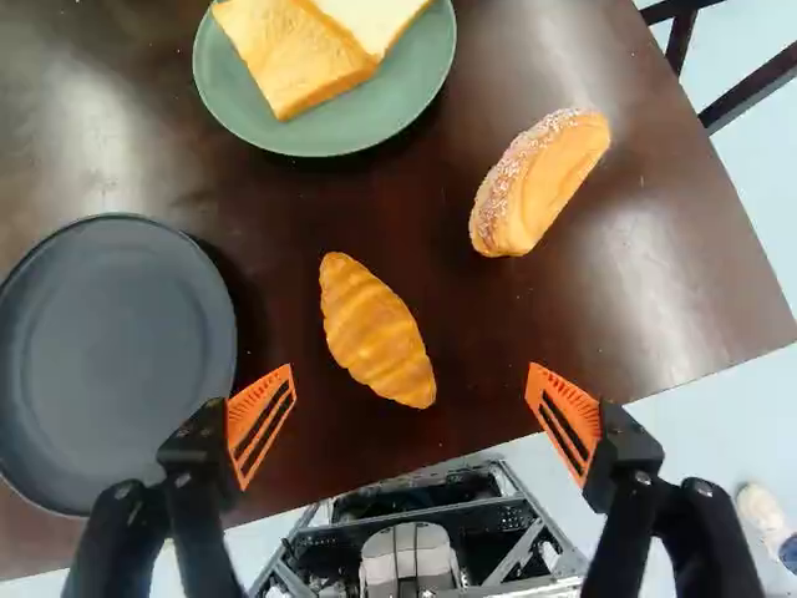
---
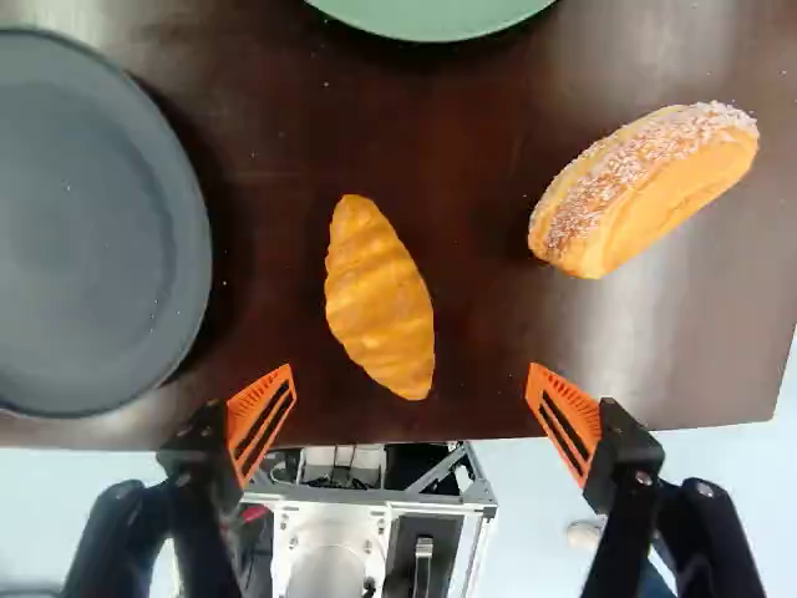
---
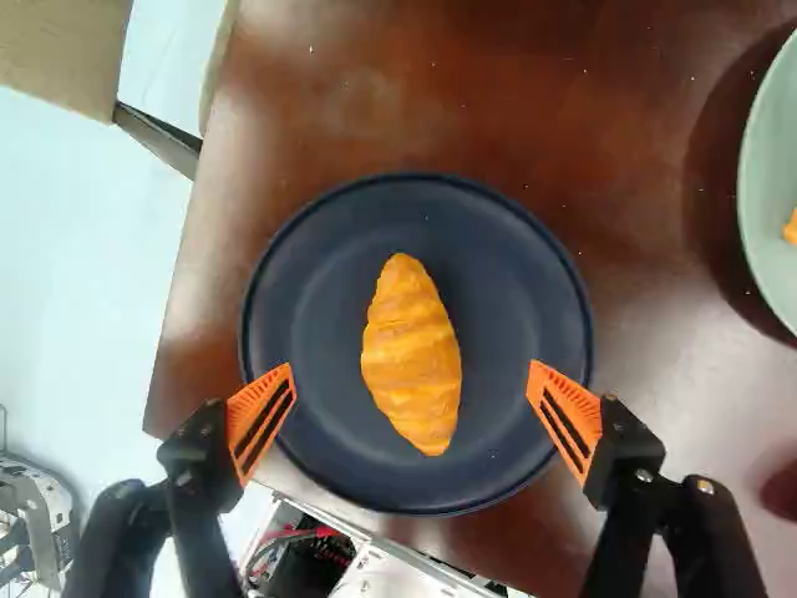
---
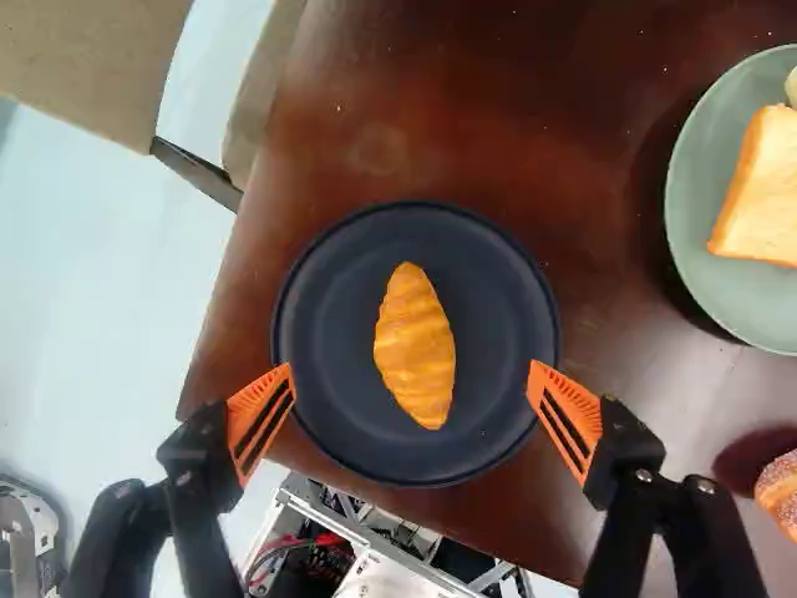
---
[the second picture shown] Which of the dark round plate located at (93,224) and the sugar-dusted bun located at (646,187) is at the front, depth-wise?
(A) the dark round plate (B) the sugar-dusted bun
(B)
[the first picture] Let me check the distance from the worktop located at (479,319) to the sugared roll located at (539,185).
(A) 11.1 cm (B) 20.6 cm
(A)
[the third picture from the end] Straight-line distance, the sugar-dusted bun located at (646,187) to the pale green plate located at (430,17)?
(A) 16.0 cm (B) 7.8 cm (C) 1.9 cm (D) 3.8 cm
(A)
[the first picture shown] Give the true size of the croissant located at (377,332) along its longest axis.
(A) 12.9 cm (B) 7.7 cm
(A)
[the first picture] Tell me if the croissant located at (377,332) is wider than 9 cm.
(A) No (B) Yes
(A)
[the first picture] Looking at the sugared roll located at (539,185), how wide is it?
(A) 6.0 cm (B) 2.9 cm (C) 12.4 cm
(A)
